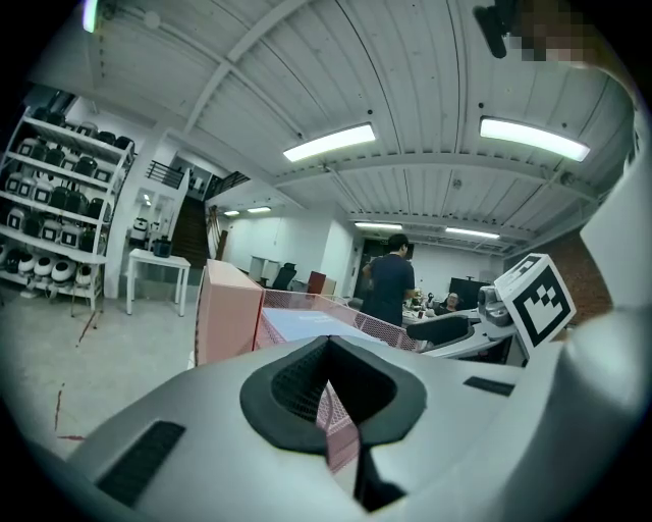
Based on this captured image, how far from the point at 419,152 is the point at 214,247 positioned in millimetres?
5598

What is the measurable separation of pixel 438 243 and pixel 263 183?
5.063 metres

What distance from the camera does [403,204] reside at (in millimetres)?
3082

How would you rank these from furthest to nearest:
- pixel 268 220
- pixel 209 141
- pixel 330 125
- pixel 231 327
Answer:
pixel 268 220
pixel 209 141
pixel 330 125
pixel 231 327

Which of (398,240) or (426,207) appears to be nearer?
(398,240)

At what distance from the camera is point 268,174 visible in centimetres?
295.8

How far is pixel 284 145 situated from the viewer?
81.72 inches

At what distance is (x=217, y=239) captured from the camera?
4.328m

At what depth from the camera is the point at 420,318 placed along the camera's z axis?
1.715 metres

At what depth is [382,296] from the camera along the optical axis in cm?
154.9

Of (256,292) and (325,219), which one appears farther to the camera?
(325,219)

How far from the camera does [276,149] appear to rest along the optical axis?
219.6 cm

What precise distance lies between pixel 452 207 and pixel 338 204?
263.5 cm

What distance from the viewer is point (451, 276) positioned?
3936 mm

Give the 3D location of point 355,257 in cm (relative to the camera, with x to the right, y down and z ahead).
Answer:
(91.5, -9.8, 491.2)

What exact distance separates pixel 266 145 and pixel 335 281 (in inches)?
128.93

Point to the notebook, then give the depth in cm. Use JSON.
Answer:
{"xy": [307, 325], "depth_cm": 30.1}

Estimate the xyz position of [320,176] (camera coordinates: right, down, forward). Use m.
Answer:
(-0.111, -1.472, 2.509)
